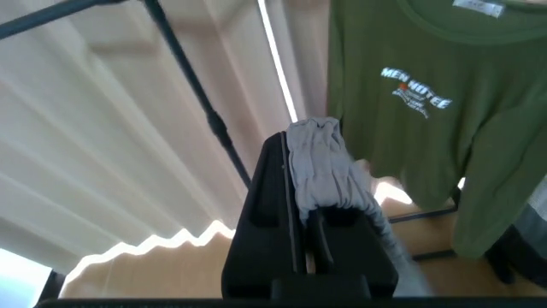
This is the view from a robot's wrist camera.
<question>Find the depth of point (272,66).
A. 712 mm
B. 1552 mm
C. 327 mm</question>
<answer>A</answer>
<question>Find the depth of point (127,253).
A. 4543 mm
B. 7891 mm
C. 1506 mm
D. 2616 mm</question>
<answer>C</answer>
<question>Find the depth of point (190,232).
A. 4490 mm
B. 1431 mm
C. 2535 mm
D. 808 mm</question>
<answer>B</answer>
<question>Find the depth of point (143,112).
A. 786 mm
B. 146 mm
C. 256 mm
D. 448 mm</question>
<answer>A</answer>
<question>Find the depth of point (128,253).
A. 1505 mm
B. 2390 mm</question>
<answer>A</answer>
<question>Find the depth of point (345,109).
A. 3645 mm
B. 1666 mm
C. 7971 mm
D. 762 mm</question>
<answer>D</answer>
